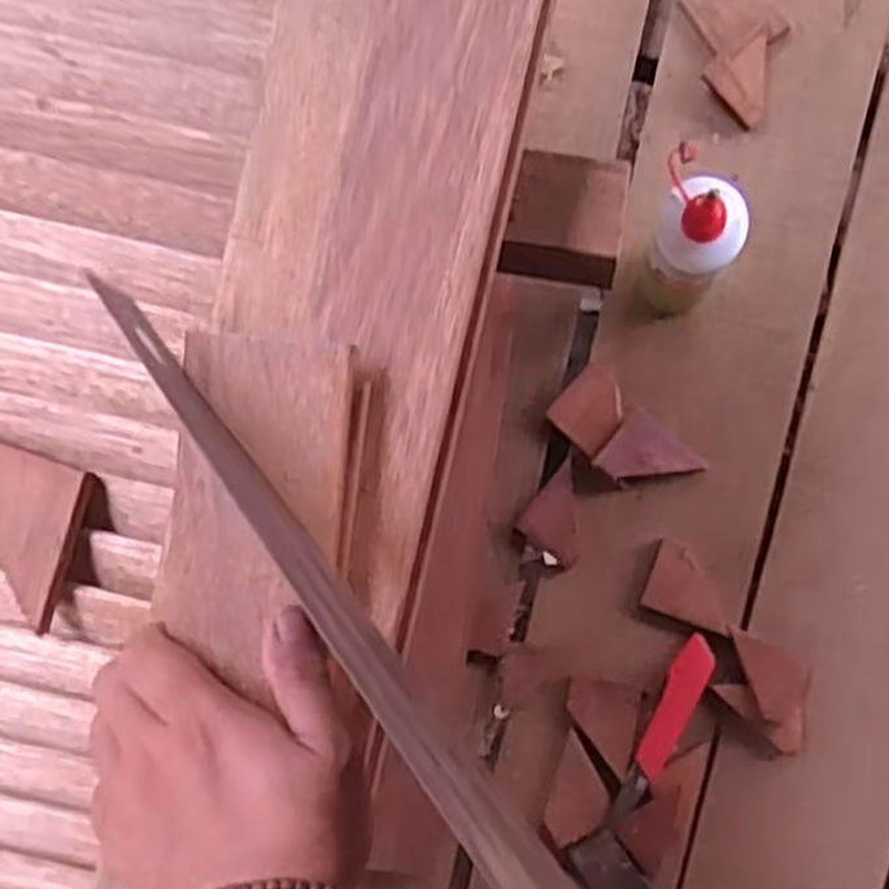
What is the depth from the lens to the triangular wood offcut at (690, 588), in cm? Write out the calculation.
Edges: (640, 599), (729, 631)
Real size across the line of sight ~ 8.6 cm
Size in the image = sqrt((729 - 640)**2 + (631 - 599)**2) = 95 px
Focal length ~ 1010 px
Distance from the camera = focal length * real size / size in the image = 1010 * 8.6 / 95 = 91.4 cm
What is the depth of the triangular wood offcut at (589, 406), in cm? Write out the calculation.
Edges: (614, 373), (560, 434)
Real size across the line of sight ~ 7.3 cm
Size in the image = sqrt((614 - 560)**2 + (434 - 373)**2) = 81 px
Distance from the camera = focal length * real size / size in the image = 1010 * 7.3 / 81 = 91.0 cm
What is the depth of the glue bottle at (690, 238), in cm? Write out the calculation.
Edges: (696, 148), (658, 313)
Real size across the line of sight ~ 13.2 cm
Size in the image = sqrt((696 - 658)**2 + (313 - 148)**2) = 169 px
Distance from the camera = focal length * real size / size in the image = 1010 * 13.2 / 169 = 78.9 cm
